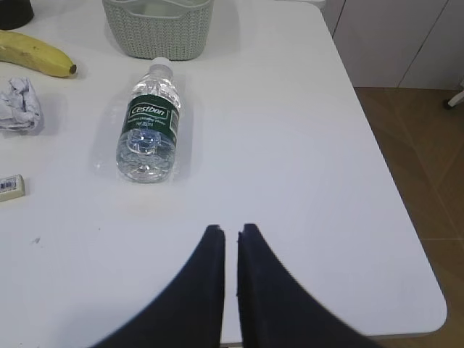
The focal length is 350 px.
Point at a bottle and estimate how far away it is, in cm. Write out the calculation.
Pixel: (148, 130)
Opposite edges: (125, 117), (178, 123)
Size in pixels = sqrt((178 - 125)^2 + (123 - 117)^2) = 53 px
True size ≈ 5.8 cm
Distance from the camera = focal length * true size / size in pixels = 350 * 5.8 / 53 = 38.3 cm
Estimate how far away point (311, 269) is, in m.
0.351
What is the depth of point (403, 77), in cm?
161.6
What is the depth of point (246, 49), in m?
0.574
